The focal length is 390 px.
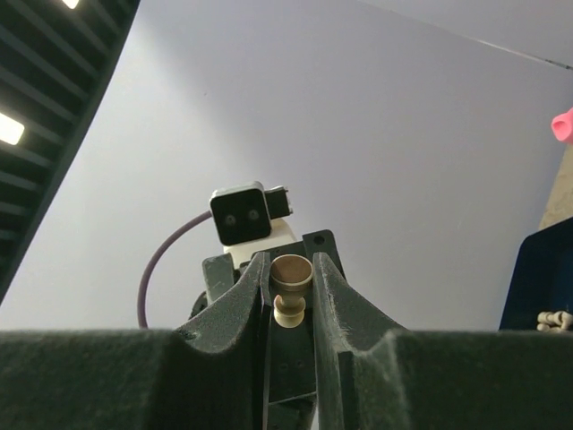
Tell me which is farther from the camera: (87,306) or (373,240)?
(87,306)

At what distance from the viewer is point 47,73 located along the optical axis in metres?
2.094

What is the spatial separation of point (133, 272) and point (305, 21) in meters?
0.618

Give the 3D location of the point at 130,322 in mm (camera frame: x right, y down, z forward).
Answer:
(-304, 209, 761)

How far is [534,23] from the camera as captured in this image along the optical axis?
0.662 metres

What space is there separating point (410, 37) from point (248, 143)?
0.389m

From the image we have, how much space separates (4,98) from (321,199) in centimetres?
197.8

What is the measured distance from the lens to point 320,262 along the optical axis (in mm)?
127

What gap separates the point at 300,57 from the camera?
2.615 feet

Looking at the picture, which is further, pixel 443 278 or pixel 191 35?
pixel 191 35

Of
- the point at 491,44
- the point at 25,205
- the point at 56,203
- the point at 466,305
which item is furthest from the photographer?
the point at 25,205

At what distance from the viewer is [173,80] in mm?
827

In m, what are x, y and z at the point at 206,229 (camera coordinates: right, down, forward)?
(-0.156, 0.029, 0.766)

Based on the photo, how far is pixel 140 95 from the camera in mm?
832

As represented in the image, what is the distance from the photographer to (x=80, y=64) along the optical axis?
2.243 m

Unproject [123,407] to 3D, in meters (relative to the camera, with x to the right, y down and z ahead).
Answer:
(-0.013, 0.015, 0.030)

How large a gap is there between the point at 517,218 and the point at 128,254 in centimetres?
74.7

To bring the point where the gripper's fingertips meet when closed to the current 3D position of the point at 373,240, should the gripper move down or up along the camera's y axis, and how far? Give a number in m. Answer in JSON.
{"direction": "down", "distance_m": 0.030}

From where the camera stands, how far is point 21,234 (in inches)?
91.86

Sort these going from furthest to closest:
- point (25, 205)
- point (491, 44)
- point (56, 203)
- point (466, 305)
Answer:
point (25, 205) > point (56, 203) > point (491, 44) > point (466, 305)

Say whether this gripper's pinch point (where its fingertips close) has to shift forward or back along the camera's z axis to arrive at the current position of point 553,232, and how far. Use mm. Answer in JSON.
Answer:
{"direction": "forward", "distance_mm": 364}

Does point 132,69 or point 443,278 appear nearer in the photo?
point 443,278

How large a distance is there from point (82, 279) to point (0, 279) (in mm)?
1993

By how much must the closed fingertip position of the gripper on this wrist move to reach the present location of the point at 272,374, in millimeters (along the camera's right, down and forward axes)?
(-11, 81, 90)

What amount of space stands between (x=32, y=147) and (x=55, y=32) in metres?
0.624

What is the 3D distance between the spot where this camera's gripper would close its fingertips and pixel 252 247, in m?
0.153

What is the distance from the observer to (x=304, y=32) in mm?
804
